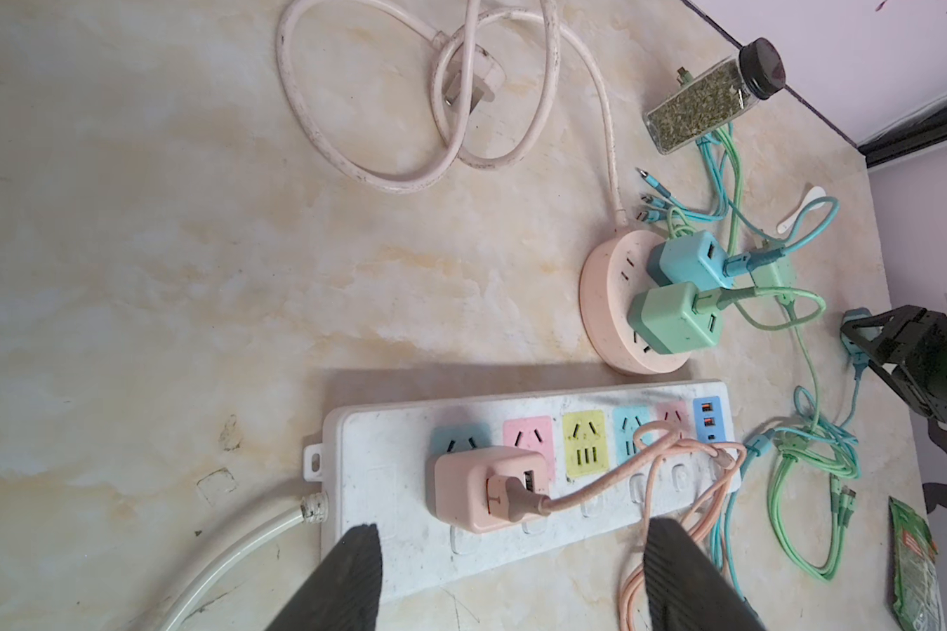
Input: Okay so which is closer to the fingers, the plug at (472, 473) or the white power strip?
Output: The plug
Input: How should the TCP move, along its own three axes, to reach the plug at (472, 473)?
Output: 1.4 cm to the left / 6.2 cm down / 7.6 cm forward
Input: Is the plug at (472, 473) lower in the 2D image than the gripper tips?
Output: No
